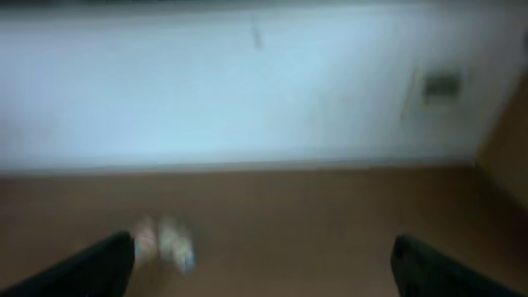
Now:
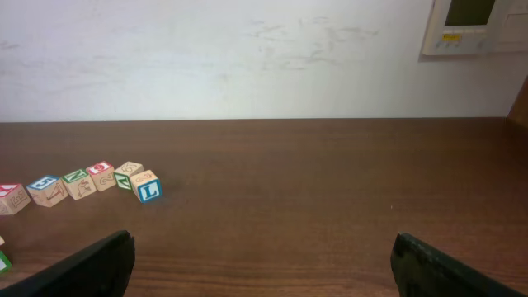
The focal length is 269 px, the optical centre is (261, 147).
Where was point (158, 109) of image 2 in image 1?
[175, 155]
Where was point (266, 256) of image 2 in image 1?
out of view
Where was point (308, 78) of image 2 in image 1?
[304, 131]
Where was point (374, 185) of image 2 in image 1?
[353, 243]
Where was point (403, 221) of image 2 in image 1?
[370, 280]
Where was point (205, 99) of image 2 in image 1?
[215, 147]
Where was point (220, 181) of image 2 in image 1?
[236, 240]
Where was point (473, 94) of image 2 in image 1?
[444, 139]
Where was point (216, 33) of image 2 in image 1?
[225, 99]
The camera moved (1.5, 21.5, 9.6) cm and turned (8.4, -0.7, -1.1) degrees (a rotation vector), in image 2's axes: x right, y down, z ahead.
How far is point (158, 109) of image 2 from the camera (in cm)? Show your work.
In image 1: (175, 155)
Lens distortion: small
Corrected for the turn = (175, 155) rotated by (-8.4, 0.7, 1.1) degrees = (177, 193)
Parallax in y = 193 - 109 = 84 px
Pixels from centre = 193 - 147 = 46 px
Depth = (focal length * move down - pixels from centre * move ahead) / parallax = (269 * 21.5 - 46 * 9.6) / 84 = (5783.5 - 441.6) / 84 = 5341.9 / 84 = 63.6 cm
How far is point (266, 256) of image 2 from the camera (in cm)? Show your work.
In image 1: out of view, so can't triangulate
Depth ≈ 29.5 cm
